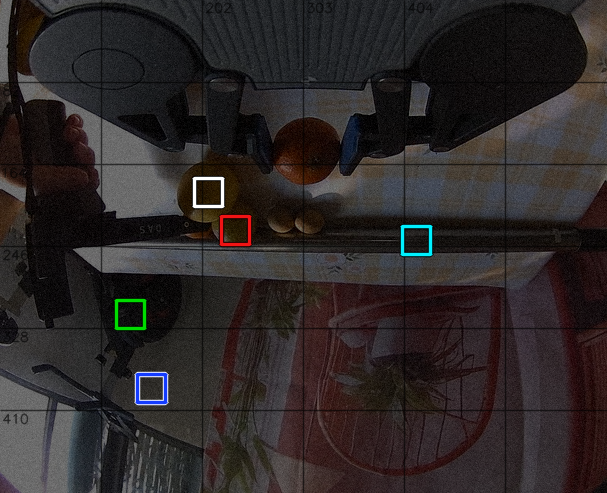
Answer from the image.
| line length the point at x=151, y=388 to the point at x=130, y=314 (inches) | 21.0 |
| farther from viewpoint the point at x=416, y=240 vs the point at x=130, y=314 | point at x=130, y=314 |
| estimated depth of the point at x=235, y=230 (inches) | 10.9 |
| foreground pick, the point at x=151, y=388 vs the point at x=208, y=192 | point at x=208, y=192 |
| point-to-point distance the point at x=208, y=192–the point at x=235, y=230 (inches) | 2.3 |
